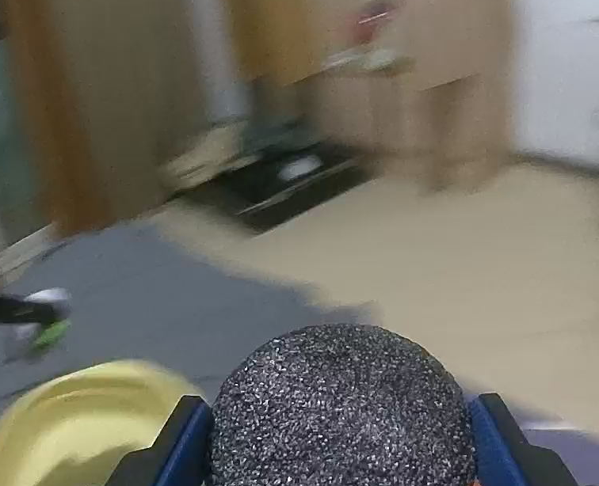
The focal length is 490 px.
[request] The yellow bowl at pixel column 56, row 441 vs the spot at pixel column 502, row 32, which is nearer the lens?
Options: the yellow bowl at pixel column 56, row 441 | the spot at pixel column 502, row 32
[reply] the yellow bowl at pixel column 56, row 441
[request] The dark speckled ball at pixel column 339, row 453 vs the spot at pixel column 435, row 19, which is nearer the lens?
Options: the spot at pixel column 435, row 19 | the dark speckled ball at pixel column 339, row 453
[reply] the dark speckled ball at pixel column 339, row 453
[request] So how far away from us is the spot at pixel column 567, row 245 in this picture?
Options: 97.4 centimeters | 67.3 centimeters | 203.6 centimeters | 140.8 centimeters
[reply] 140.8 centimeters
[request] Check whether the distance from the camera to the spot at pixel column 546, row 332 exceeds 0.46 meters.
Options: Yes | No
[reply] Yes
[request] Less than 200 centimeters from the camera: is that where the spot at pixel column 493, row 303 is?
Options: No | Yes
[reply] Yes
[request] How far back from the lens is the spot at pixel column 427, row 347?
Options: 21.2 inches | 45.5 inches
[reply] 45.5 inches
